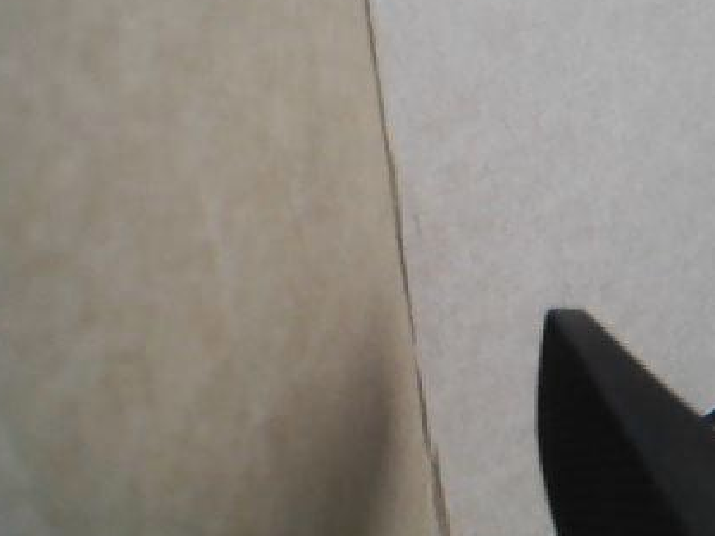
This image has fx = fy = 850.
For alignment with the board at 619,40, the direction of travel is right.
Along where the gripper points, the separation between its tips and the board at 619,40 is 65 mm.
